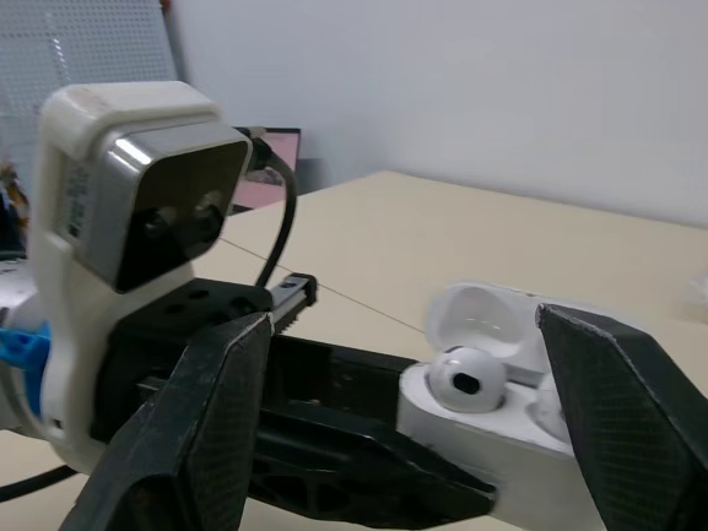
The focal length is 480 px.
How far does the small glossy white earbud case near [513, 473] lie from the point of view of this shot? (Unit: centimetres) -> about 9.7 cm
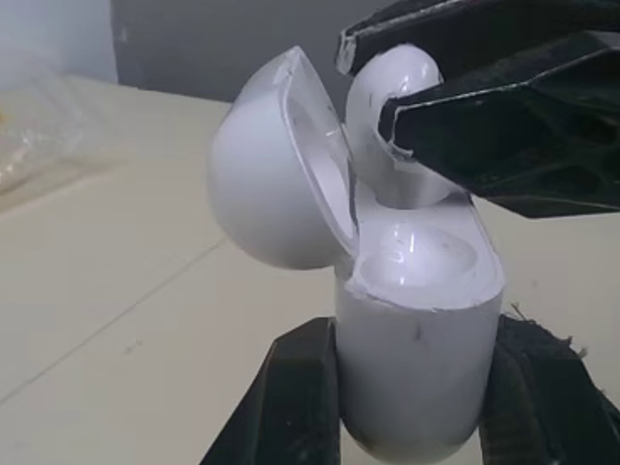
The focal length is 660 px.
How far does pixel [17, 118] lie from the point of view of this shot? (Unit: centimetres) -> about 52.5 cm
